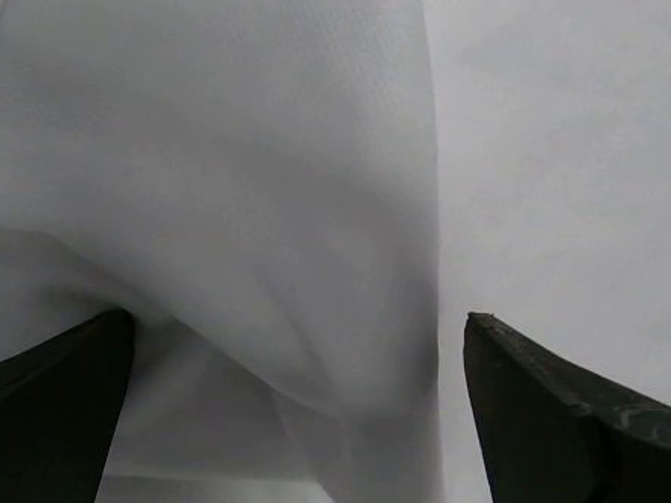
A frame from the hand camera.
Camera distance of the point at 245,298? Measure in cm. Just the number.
14.7
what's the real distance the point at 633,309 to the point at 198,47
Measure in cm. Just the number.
15.4
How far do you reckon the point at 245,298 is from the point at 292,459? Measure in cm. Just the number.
5.5
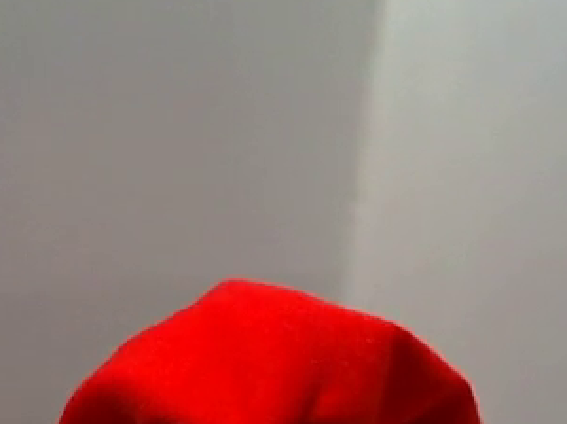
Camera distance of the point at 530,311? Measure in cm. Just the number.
37.5
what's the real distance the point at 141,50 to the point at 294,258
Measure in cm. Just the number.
13.6
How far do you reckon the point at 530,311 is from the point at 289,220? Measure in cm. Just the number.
13.7
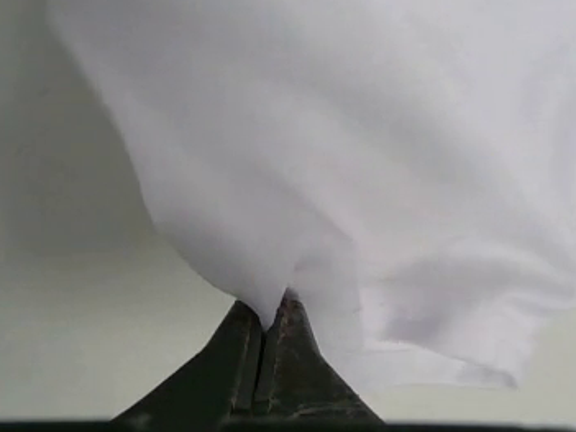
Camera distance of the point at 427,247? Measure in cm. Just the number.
19.6
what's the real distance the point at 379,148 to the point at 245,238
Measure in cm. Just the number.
4.6
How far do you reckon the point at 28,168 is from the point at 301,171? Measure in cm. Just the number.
7.1
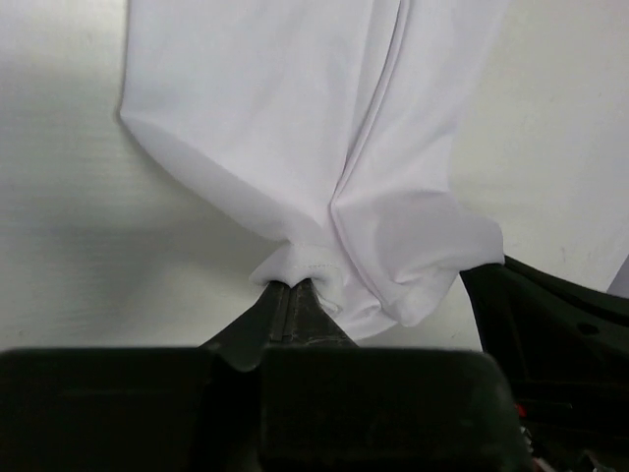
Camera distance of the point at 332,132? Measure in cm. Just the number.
22.6
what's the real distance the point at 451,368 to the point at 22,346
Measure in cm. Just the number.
23.2
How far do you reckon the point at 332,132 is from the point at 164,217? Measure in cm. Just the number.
10.6
